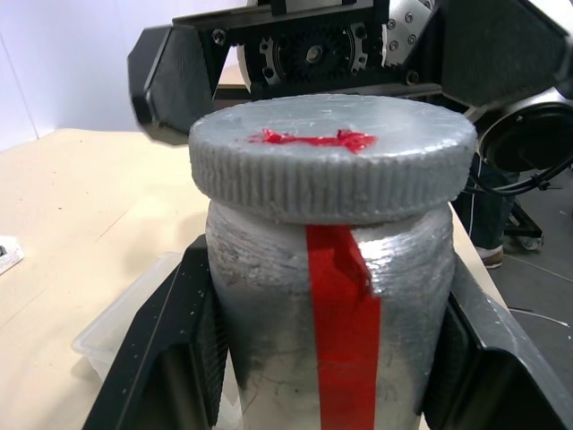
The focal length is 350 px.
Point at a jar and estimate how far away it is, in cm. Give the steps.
Position in the image: (326, 331)
Opposite edges: (209, 262), (453, 262)
Size in pixels = 453 - 209 = 244 px
True size ≈ 4.4 cm
Distance from the camera = focal length * true size / size in pixels = 350 * 4.4 / 244 = 6.3 cm
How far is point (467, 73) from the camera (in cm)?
9.5
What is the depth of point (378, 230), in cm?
5.6
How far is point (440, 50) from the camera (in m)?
0.111
